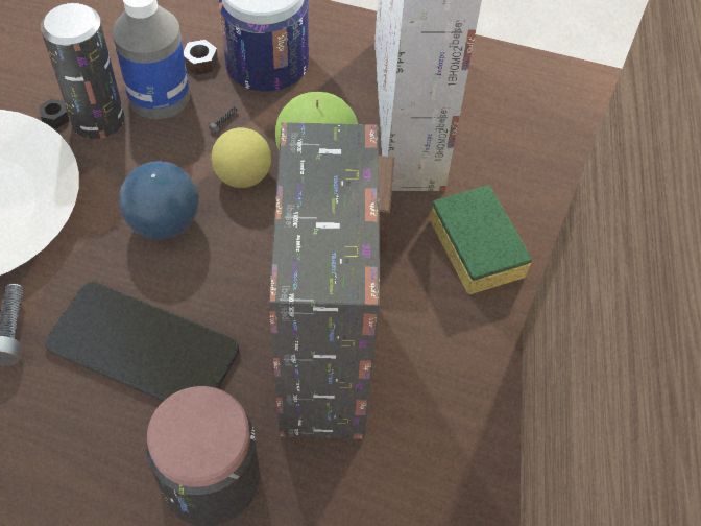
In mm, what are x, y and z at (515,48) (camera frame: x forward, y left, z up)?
(997, -180, 233)

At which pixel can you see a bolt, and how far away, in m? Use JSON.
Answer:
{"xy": [6, 329], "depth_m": 0.762}

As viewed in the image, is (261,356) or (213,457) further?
(261,356)

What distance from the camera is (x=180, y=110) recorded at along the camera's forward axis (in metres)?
0.931

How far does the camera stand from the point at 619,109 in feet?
1.767

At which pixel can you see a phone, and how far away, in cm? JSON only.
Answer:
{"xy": [140, 343], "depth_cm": 77.3}

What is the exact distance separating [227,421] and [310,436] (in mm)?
113

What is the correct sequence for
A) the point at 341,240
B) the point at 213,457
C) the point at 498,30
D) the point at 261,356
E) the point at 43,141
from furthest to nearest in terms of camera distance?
the point at 498,30 → the point at 43,141 → the point at 261,356 → the point at 213,457 → the point at 341,240

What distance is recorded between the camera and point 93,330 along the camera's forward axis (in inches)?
30.64

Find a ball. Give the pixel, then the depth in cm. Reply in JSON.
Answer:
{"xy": [159, 200], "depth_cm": 78.8}

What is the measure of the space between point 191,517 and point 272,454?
8.5 cm

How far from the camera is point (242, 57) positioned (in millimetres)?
910

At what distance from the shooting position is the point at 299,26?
0.896 metres

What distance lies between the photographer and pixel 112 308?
2.595 ft

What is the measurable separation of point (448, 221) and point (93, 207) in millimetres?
335

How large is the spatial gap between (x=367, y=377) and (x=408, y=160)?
0.877 ft

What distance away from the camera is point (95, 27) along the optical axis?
808 mm

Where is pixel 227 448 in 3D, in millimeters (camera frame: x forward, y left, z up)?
(632, 85, -129)

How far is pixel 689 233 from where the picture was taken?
1.282ft
